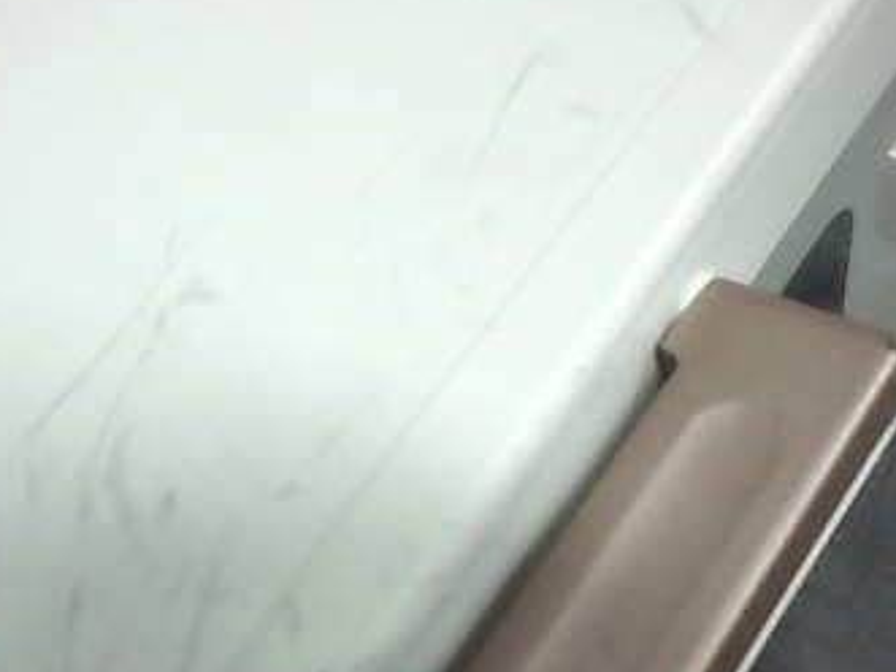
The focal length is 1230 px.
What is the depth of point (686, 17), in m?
0.16
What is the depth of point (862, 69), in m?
0.17
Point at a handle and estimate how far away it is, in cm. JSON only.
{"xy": [713, 535], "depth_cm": 13.7}
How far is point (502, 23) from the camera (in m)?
0.17
